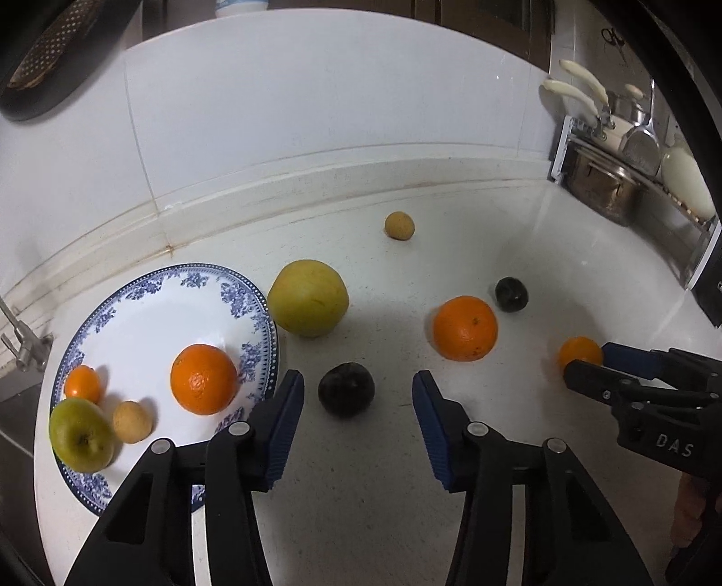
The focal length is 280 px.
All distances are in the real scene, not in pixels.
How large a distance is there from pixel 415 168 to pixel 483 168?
0.464 feet

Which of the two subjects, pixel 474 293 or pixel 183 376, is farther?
pixel 474 293

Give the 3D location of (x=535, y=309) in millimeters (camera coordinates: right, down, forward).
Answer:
(148, 2, 198)

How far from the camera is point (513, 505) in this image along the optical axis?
0.328 ft

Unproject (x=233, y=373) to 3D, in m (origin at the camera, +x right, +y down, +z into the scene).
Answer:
(-0.067, 0.036, 0.137)

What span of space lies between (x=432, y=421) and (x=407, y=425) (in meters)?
0.06

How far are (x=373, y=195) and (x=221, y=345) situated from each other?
0.849 feet

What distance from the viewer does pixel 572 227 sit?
311 mm

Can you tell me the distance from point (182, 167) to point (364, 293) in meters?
0.23

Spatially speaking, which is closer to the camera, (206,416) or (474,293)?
(206,416)

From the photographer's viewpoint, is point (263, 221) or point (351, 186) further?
point (351, 186)

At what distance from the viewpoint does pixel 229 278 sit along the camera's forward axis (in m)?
0.20

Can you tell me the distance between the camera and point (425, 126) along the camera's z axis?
0.31 m

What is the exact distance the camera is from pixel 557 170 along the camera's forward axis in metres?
0.43

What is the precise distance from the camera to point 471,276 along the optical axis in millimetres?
224

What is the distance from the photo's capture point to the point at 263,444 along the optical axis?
71 millimetres

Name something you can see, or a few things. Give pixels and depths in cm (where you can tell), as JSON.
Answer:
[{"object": "small tan fruit", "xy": [132, 422], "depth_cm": 10.9}, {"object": "green apple", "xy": [82, 435]}, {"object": "blue-patterned plate", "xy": [136, 311], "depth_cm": 18.7}, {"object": "faucet", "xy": [23, 343]}, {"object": "small mandarin", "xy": [82, 384]}, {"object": "dark plum", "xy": [346, 389], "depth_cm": 13.2}]

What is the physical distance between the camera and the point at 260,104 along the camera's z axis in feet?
0.71
